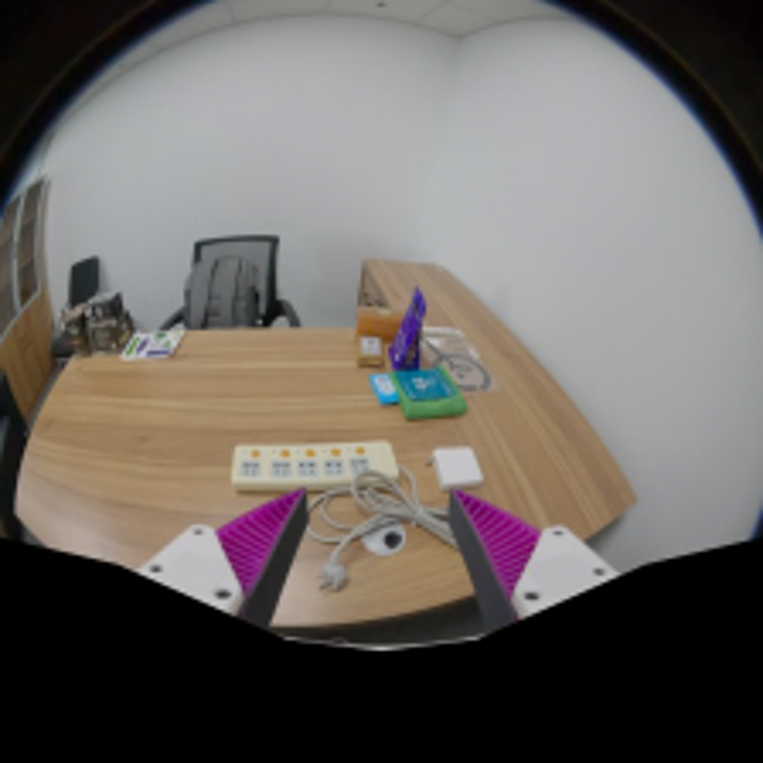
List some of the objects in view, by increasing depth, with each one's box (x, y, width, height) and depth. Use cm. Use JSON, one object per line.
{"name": "white power strip", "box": [232, 439, 167, 51], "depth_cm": 42.3}
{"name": "coiled grey cable", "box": [307, 467, 149, 122], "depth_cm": 45.6}
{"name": "white square adapter", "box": [433, 446, 51, 44], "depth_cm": 49.9}
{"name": "blue card", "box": [368, 375, 31, 30], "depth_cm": 64.3}
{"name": "green tissue pack", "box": [392, 368, 75, 51], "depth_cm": 64.6}
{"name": "purple snack bag", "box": [388, 286, 38, 85], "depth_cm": 70.5}
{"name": "small brown box", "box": [358, 337, 27, 31], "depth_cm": 73.8}
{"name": "coiled grey cable", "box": [422, 337, 68, 55], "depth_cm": 81.2}
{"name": "grey backpack", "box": [184, 255, 75, 75], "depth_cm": 103.4}
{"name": "black office chair", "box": [160, 235, 140, 95], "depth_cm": 114.6}

